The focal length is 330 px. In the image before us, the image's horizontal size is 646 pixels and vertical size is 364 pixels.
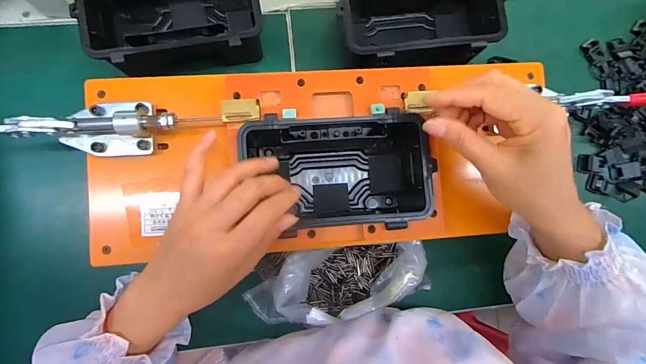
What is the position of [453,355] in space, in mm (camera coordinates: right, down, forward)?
(107, 142, 271)

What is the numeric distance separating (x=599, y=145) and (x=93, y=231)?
0.60m

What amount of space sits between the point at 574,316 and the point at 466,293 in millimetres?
138

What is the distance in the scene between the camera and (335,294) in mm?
392

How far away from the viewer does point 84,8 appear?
1.058 ft

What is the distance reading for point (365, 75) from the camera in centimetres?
31.8

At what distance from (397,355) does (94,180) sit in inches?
12.29

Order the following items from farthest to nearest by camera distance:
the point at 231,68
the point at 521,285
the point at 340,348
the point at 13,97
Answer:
the point at 13,97 → the point at 231,68 → the point at 521,285 → the point at 340,348

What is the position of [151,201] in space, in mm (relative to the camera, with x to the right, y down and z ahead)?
(-165, 19, 320)

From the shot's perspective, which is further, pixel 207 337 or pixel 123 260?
pixel 207 337

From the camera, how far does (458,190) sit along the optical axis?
36.9 cm

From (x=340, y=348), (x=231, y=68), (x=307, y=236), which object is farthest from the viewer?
(x=231, y=68)

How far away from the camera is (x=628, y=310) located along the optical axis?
0.948 ft

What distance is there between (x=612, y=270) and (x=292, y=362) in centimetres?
28.0

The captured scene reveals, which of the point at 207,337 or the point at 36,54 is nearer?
the point at 207,337

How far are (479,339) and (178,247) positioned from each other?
272 mm

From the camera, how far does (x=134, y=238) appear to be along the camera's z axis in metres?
0.32

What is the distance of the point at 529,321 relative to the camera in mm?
361

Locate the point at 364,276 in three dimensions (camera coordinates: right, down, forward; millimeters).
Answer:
(50, 113, 396)

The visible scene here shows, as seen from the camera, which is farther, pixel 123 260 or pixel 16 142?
pixel 16 142

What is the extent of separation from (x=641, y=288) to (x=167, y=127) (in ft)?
1.41

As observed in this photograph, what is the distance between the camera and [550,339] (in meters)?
0.34

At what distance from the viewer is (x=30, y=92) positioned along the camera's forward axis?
48.8 cm
